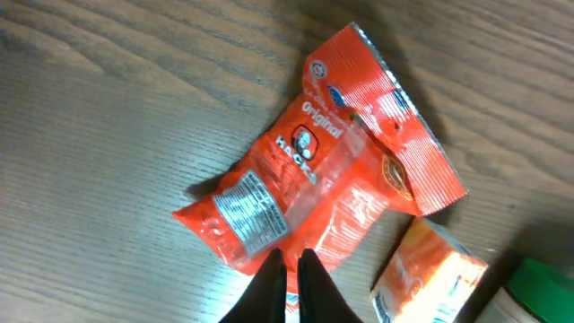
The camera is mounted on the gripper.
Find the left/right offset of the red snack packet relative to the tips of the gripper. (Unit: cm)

right 2.5 cm

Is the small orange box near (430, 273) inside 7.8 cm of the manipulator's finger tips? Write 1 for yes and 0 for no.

0

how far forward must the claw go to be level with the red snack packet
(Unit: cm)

7.2 cm

